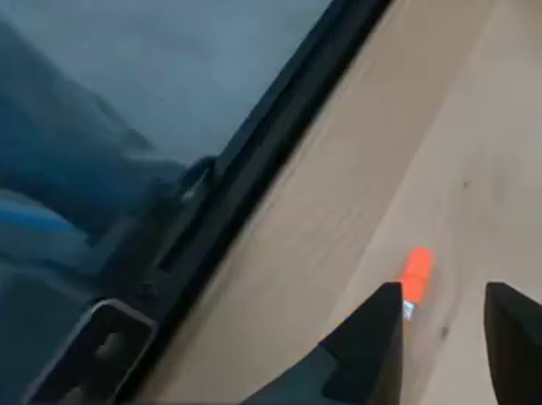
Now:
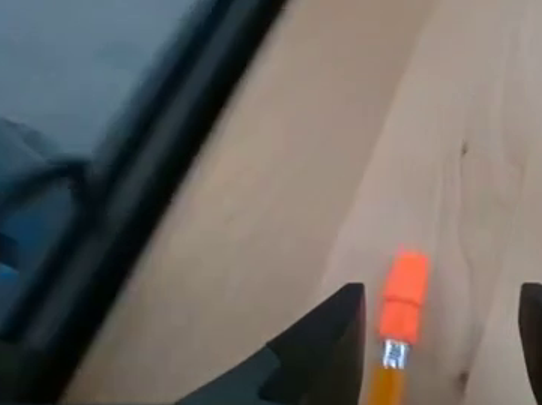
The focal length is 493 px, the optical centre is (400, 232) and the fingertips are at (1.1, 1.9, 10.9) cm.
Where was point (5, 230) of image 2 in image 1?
[177, 205]
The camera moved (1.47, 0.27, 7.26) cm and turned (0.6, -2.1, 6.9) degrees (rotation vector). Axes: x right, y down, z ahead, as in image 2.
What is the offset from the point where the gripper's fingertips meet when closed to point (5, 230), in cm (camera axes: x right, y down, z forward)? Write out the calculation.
Same point in image 1: (177, 205)
Lens distortion: small
Corrected for the turn = (177, 205) rotated by (-0.6, 2.1, -6.9) degrees = (197, 236)
Parallax in x = 197 - 5 = 192 px
Pixels from centre = 197 - 400 = -203 px
Depth = (focal length · move right - pixels from centre · move ahead) / parallax = (493 · 1.47 - (-203) · 7.26) / 192 = (724.71 - (-1473.78)) / 192 = 2198.49 / 192 = 11.5 cm
Right of the camera ≈ -9.4 cm
Down from the camera ≈ -0.1 cm
Offset = (right, down, depth) - fingertips = (-9.4, -0.1, 11.5) - (1.1, 1.9, 10.9) = (-10.5, -2.0, 0.6) cm
Would the fingertips close on that exact spot? no
